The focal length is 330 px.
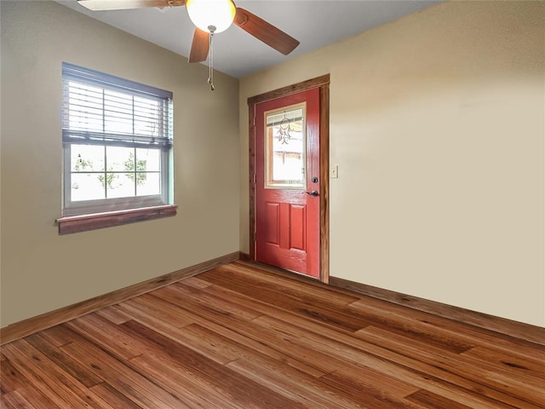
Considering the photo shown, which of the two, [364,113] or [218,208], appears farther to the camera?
[218,208]

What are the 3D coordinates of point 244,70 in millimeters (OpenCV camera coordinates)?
(-317, -1534, 3727)

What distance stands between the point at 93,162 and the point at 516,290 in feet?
10.8

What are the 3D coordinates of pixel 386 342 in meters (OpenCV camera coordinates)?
(0.73, 0.89, 2.10)

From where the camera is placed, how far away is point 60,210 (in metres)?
2.42

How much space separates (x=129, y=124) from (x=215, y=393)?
2329mm

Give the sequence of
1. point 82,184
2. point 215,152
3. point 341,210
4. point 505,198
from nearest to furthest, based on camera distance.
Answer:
1. point 505,198
2. point 82,184
3. point 341,210
4. point 215,152

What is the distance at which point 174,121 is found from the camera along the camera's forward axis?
10.7 feet

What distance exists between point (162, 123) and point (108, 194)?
2.91 ft

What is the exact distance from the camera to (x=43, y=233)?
232 centimetres

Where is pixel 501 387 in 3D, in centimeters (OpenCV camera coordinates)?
(117, 93, 167)

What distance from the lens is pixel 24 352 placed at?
2.00 metres

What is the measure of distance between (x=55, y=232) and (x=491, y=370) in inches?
117

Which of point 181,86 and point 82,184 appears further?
point 181,86

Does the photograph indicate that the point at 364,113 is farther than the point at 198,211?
No

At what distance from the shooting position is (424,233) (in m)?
2.61

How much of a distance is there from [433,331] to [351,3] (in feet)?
7.96

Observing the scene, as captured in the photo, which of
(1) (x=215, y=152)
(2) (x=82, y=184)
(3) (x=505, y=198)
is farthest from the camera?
(1) (x=215, y=152)

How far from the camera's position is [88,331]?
228 centimetres

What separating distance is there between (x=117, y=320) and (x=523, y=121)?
3.15m

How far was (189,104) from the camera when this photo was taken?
339 centimetres

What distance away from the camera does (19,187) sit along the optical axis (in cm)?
218

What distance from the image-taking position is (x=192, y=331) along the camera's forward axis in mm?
2270
